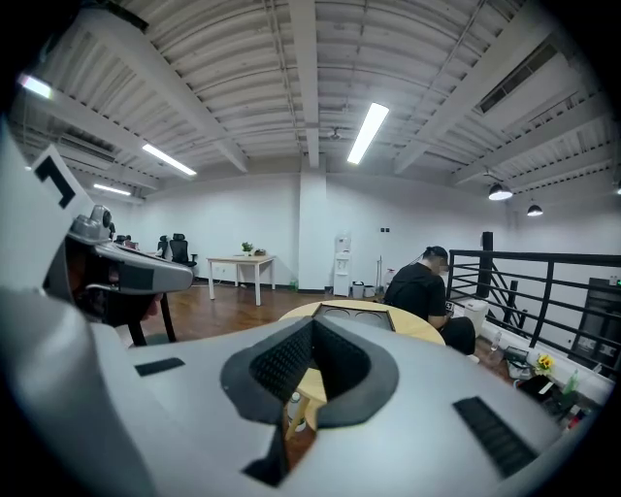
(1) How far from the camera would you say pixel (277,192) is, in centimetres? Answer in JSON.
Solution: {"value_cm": 309.9}
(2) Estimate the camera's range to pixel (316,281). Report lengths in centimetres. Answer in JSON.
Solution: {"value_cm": 289.9}
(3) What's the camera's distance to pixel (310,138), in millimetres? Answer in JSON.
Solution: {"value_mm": 1969}
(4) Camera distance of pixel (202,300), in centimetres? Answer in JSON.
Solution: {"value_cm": 212.7}
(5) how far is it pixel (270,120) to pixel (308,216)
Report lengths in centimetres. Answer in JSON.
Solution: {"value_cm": 183.9}
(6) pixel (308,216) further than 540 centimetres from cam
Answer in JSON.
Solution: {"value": false}
